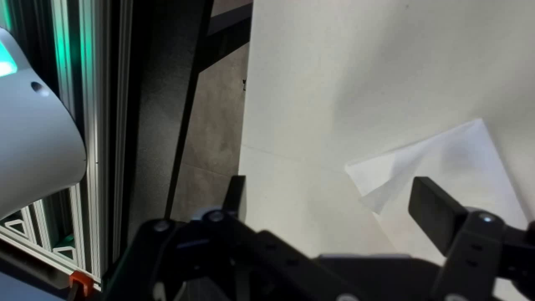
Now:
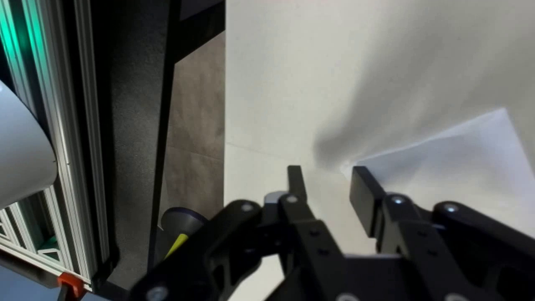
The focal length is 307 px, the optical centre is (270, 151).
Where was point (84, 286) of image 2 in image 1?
[94, 285]
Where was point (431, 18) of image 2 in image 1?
[416, 44]
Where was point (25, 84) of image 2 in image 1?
[69, 90]
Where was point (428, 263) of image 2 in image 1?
on the gripper
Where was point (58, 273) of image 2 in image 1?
[70, 272]
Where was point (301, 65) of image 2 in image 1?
[311, 79]
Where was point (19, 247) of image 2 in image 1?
[35, 245]
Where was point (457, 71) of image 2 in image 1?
[438, 87]
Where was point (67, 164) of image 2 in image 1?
[96, 162]
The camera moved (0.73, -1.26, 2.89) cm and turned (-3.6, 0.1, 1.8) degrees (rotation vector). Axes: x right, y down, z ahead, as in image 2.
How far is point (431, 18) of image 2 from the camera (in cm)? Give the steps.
Match in image 1: (416, 44)
Lens distortion: small
Corrected for the turn = (416, 44) rotated by (3.6, -0.1, -1.8) degrees = (415, 17)
Disparity in x = 415 − 431 = -16 px
Pixels from centre = 415 − 270 = 145 px
Depth = (focal length × move right − pixels from centre × move ahead) / disparity = (307 × 0.73 − 145 × 2.89) / (-16) = (224.11 − 419.05) / (-16) = -194.94 / (-16) = 12.2 cm
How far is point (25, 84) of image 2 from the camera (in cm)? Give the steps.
Match in image 1: (69, 90)
Lens distortion: small
Corrected for the turn = (69, 90) rotated by (3.6, -0.1, -1.8) degrees = (63, 76)
Disparity in x = 63 − 25 = 38 px
Pixels from centre = 63 − 270 = -207 px
Depth = (focal length × move right − pixels from centre × move ahead) / disparity = (307 × 0.73 − (-207) × 2.89) / 38 = (224.11 − (-598.23)) / 38 = 822.34 / 38 = 21.6 cm
